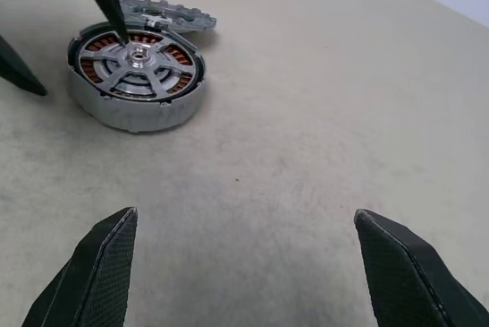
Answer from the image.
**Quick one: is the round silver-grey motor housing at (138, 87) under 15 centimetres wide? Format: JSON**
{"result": true}

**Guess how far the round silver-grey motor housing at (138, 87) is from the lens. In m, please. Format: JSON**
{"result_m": 0.22}

